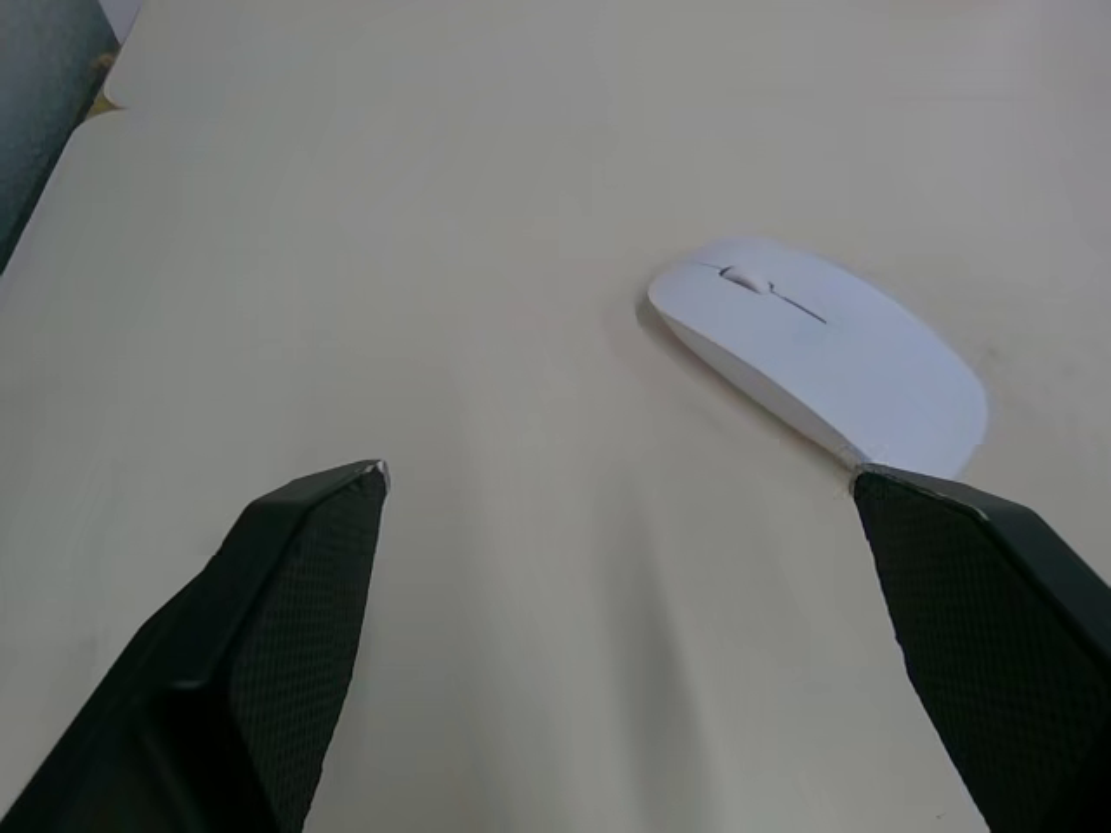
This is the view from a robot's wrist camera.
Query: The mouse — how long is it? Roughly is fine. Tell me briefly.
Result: Probably 0.11 m.
